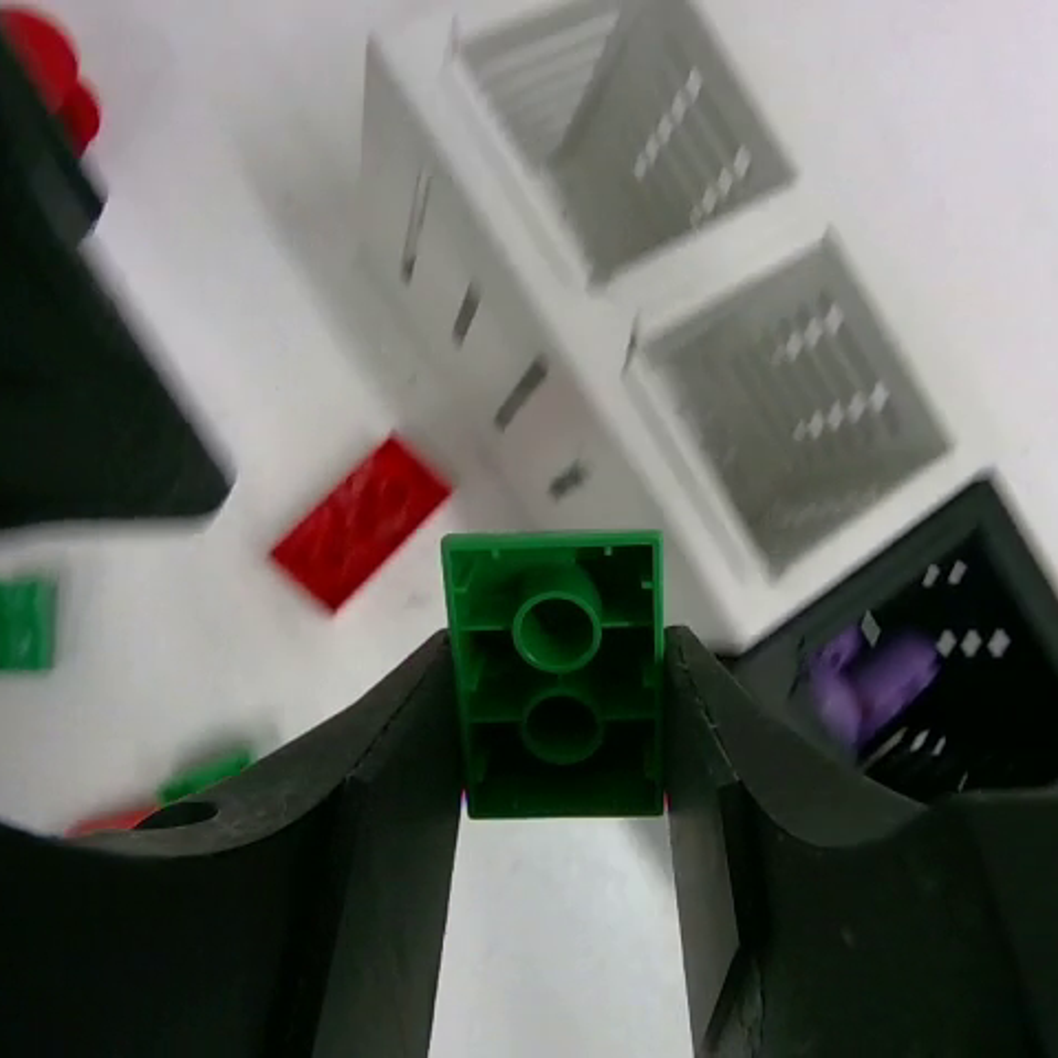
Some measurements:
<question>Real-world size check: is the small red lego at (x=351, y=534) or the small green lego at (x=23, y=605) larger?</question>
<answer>the small red lego</answer>
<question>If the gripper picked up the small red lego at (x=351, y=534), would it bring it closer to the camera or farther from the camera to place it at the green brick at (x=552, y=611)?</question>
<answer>closer</answer>
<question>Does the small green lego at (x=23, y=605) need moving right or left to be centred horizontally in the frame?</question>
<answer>right</answer>
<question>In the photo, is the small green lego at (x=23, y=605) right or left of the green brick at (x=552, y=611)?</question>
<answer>left</answer>
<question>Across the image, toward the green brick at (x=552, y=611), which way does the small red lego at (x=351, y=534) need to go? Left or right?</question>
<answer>right</answer>
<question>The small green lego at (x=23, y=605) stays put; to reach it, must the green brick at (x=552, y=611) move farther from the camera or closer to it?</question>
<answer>farther</answer>
